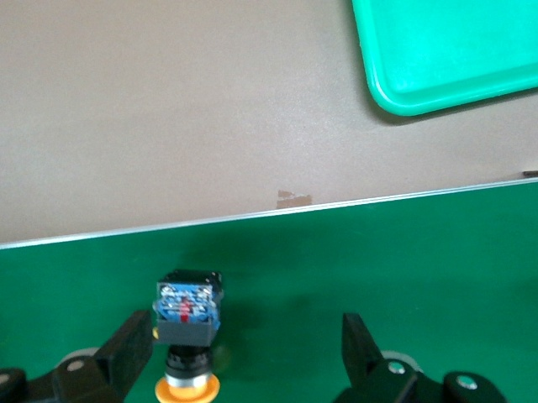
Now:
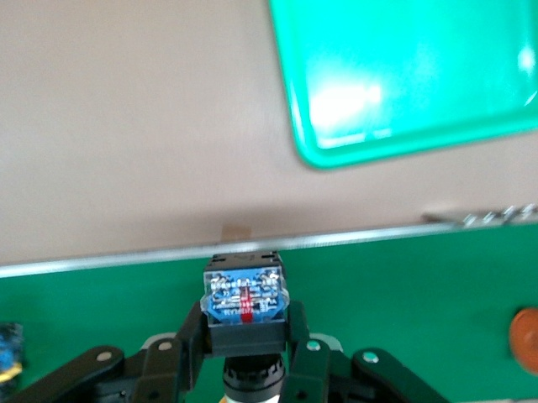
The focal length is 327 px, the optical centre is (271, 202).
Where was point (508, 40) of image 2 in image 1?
out of view
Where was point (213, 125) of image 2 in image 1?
[269, 76]
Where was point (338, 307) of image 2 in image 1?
[441, 274]
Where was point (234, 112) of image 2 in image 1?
[292, 61]
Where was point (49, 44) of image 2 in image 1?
out of view
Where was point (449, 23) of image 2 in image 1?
out of view
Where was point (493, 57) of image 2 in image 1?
out of view
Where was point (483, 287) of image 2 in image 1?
out of view
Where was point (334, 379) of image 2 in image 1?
on the gripper
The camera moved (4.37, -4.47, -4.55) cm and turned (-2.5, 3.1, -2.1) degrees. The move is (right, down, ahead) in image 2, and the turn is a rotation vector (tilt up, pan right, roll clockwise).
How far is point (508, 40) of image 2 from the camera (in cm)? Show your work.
In image 1: out of view, so can't triangulate
Depth ≈ 30.2 cm
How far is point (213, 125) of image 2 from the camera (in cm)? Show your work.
In image 1: (269, 76)
Lens distortion: small
Corrected for the turn = (269, 76) rotated by (2.5, -3.1, 2.1) degrees = (256, 59)
Parallax in y = 59 − 125 = -66 px
Pixels from centre = 59 − 202 = -143 px
Depth = (focal length × move down − pixels from centre × move ahead) ÷ parallax = (327 × (-4.47) − (-143) × (-4.55)) ÷ (-66) = (-1461.69 − 650.65) ÷ (-66) = -2112.34 ÷ (-66) = 32.0 cm
